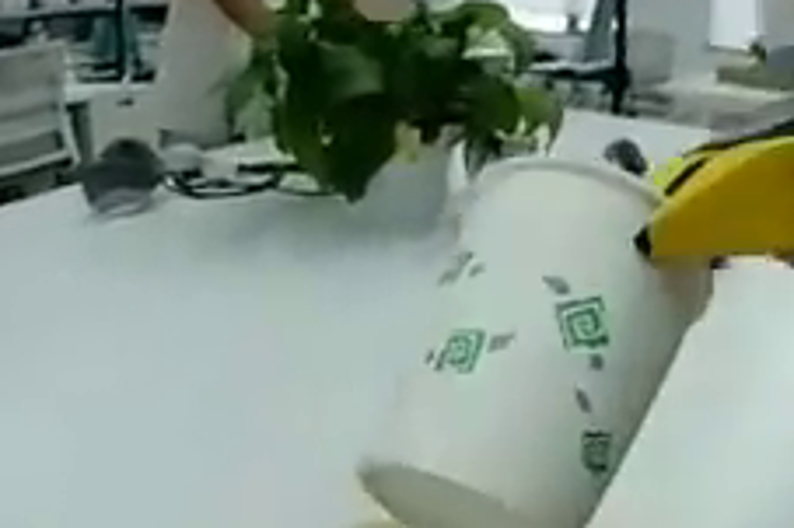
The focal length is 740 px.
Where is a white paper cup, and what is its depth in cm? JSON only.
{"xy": [550, 333], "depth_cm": 15.9}
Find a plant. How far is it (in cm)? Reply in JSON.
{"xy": [355, 89], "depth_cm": 75.5}
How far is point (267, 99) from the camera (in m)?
0.843
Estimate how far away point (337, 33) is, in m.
0.799
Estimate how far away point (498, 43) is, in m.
0.827
